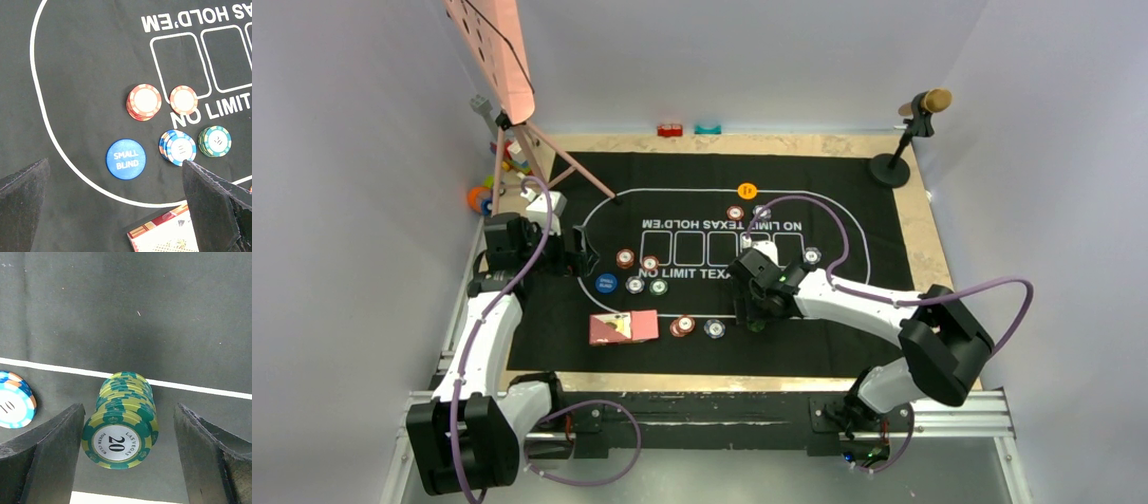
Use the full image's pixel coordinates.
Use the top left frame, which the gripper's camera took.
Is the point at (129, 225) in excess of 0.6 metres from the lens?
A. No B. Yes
A
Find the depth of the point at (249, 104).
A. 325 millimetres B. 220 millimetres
A
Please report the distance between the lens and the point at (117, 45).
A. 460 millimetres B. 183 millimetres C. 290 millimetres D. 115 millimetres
C
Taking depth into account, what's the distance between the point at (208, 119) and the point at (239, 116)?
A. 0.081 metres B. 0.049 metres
B
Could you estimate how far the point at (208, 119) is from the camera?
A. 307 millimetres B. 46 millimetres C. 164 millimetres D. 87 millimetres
A
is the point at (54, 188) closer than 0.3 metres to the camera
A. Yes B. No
A
